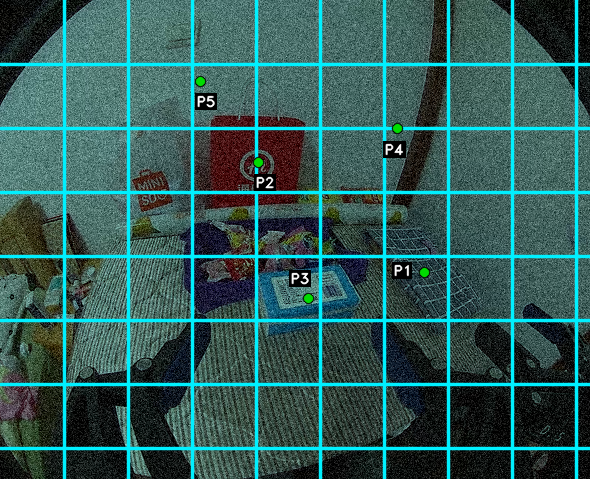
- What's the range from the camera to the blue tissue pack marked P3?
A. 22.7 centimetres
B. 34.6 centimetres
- B
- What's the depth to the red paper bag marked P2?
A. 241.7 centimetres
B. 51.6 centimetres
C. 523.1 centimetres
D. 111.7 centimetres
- B
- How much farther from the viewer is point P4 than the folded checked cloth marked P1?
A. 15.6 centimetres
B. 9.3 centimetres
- A
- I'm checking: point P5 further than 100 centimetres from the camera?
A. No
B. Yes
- A
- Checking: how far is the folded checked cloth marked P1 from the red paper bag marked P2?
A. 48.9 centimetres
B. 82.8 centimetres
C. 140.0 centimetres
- A
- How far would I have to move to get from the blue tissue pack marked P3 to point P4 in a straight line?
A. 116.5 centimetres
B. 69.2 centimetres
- B
